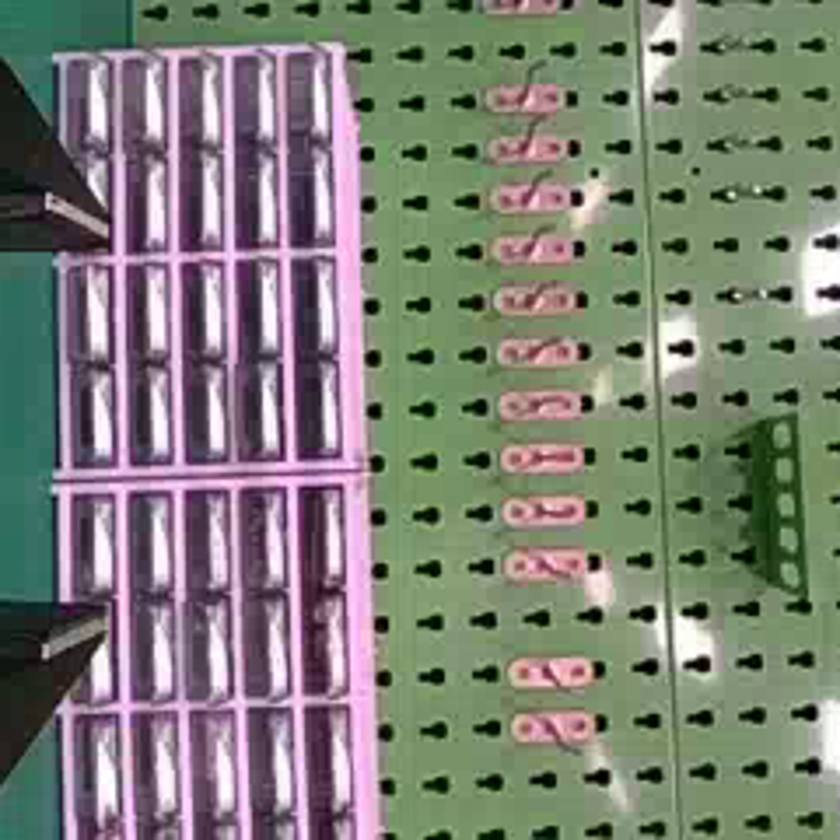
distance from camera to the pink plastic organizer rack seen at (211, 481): 0.552 m
